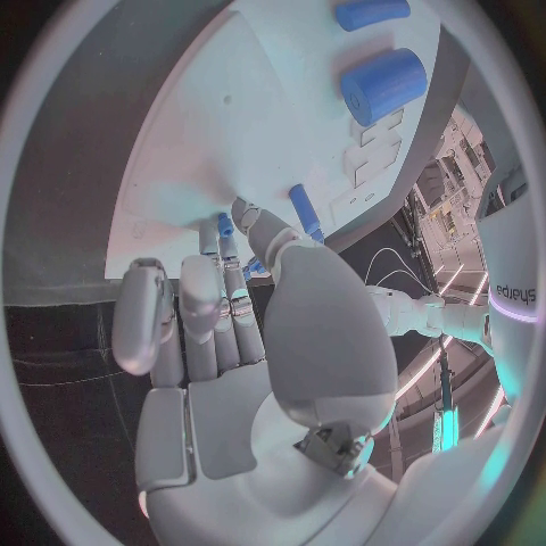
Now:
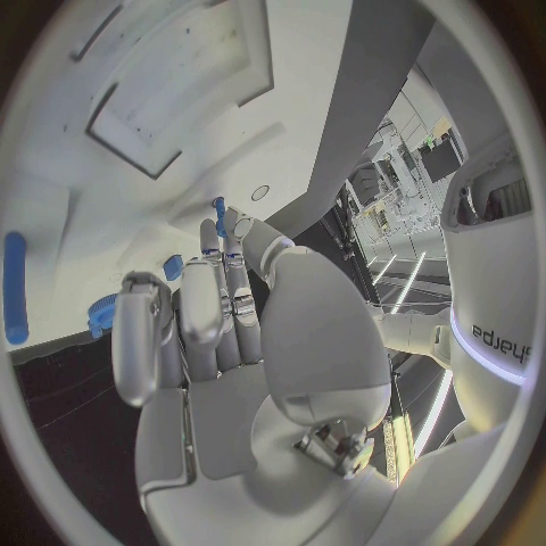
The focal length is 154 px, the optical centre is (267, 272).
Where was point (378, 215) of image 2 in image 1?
[445, 218]
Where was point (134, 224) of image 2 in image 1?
[320, 204]
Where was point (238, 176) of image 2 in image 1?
[364, 188]
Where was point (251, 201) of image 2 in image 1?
[363, 202]
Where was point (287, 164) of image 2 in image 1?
[383, 181]
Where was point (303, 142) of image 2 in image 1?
[392, 170]
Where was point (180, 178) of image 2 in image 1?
[347, 187]
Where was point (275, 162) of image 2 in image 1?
[379, 181]
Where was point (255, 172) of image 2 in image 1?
[370, 186]
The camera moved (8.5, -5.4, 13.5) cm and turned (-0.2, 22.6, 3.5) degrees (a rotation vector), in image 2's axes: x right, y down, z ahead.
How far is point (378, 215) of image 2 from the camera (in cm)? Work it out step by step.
Same point in image 1: (445, 218)
Lens distortion: too large to triangulate
Depth ≈ 316.1 cm
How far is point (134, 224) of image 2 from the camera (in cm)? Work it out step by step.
Same point in image 1: (320, 204)
Lens distortion: too large to triangulate
Depth ≈ 8.8 cm
